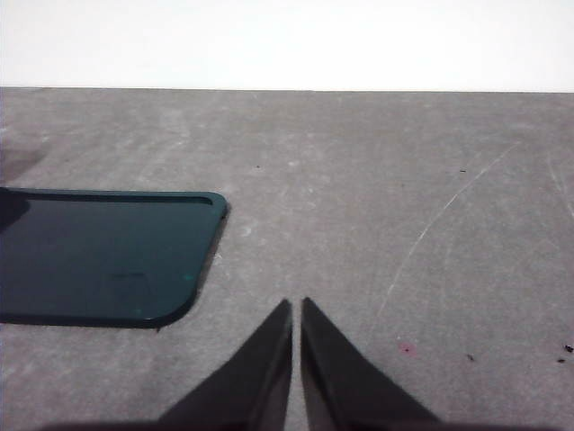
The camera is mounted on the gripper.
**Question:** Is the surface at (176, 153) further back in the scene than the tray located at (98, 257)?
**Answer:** Yes.

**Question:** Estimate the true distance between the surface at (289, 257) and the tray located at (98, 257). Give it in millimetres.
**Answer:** About 150 mm.

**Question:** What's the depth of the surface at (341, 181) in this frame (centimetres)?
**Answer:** About 42 cm.

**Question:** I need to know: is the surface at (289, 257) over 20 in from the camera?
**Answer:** No.

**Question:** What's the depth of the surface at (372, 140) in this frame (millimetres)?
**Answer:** About 510 mm.

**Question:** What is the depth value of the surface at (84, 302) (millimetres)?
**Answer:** About 282 mm.

